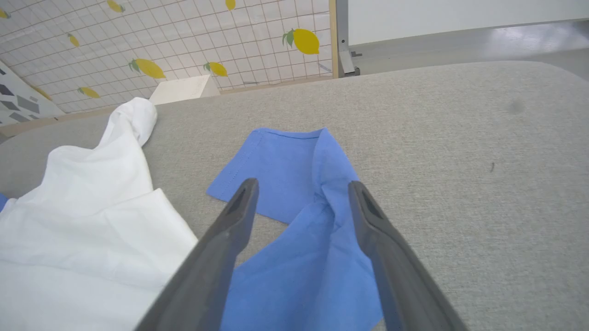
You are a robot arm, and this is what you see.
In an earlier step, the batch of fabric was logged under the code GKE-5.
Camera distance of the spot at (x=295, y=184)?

Close to 0.220 meters.

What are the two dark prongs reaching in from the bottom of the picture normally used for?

They are gripper fingers, used for grasping and holding things.

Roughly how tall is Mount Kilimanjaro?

About 5,895 metres

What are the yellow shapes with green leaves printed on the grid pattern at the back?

Lemons

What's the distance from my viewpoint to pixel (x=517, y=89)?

0.262 meters or so.

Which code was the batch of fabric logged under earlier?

The batch of fabric was logged under the code GKE-5.

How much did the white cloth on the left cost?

The photo doesn't show what the white cloth cost, so I can't tell.

